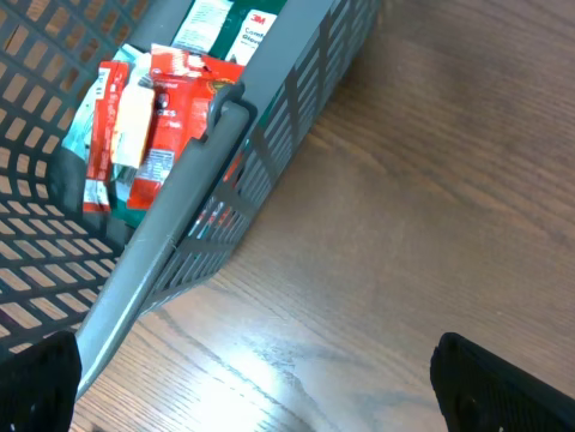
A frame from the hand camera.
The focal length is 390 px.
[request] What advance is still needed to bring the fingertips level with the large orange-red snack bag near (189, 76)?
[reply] 33.6cm.
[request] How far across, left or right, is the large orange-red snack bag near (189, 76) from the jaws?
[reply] Left: 6.2cm.
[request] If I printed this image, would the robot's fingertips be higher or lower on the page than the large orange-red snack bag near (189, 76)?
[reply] Lower.
